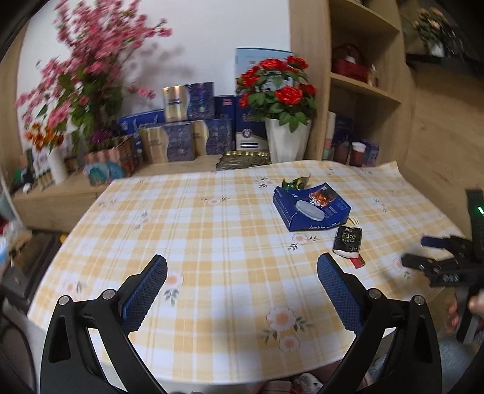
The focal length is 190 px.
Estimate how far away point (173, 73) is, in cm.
71.9
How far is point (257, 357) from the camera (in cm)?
16.3
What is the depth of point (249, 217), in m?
0.40
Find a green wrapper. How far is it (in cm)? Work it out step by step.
Location: (295, 182)
Opposite edges: (281, 185), (307, 182)
Apparent size = √((307 − 281)² + (185 − 182)²) = 26 px
Actual size ≈ 6.8 cm
Depth = focal length × actual size / apparent size = 190 × 6.8 / 26 = 49.7 cm
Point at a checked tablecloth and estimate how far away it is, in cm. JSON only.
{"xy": [211, 230], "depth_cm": 35.9}
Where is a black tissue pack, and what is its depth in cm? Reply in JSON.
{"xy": [347, 240], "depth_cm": 29.6}
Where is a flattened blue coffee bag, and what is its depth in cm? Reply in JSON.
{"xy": [312, 209], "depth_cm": 35.7}
